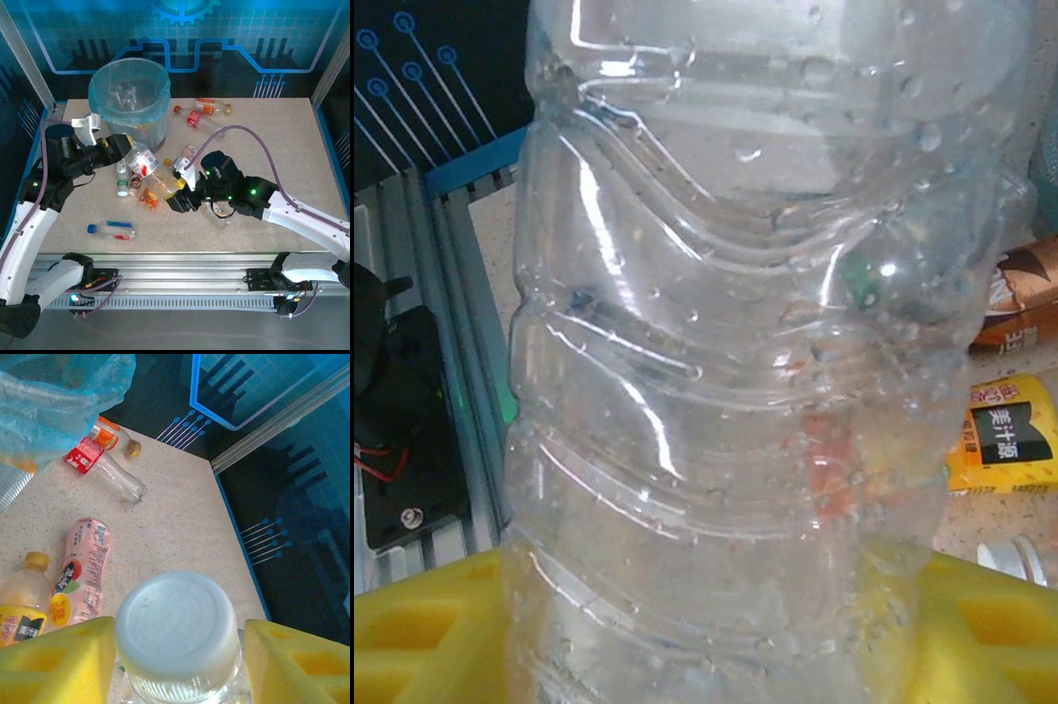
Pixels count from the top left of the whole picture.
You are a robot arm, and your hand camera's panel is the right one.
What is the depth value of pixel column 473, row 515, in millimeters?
I'd say 377 millimeters.
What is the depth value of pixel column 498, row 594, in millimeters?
I'd say 71 millimeters.
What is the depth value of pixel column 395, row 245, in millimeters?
I'd say 543 millimeters.
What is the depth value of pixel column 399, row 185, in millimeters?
I'd say 596 millimeters.
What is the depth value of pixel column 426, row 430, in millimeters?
I'd say 405 millimeters.
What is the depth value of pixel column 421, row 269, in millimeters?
I'd say 520 millimeters.
